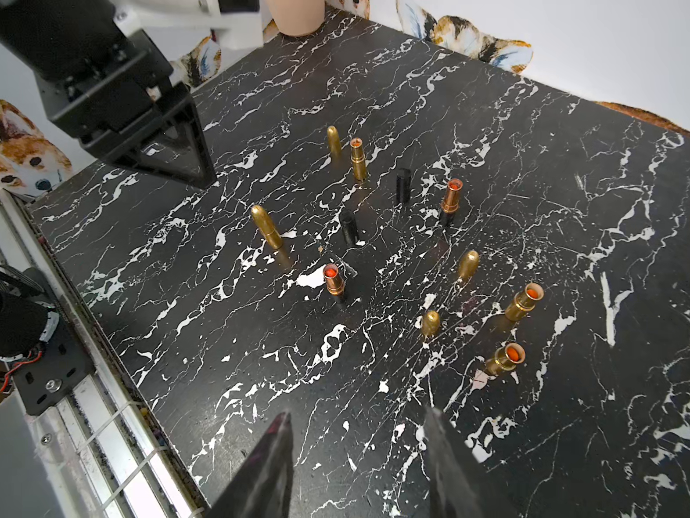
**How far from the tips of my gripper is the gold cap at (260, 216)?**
0.30 m

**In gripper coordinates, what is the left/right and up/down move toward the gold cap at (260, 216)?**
left 0.12 m, down 0.03 m

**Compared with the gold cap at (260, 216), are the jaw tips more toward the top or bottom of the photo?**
bottom

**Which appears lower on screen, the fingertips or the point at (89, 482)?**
the point at (89, 482)

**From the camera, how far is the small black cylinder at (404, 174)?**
0.38 m

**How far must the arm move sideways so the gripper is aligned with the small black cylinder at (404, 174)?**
right 0.05 m

